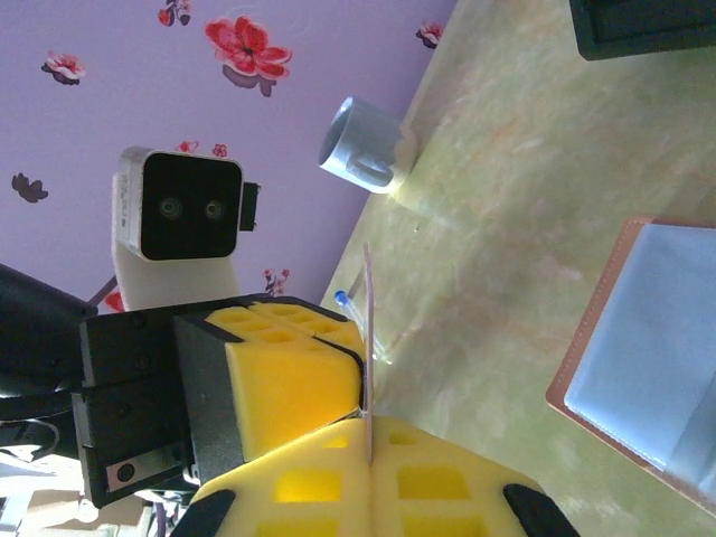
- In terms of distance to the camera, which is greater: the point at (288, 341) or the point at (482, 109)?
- The point at (482, 109).
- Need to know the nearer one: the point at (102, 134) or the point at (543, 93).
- The point at (543, 93).
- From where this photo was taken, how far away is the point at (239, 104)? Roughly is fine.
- 613 millimetres.
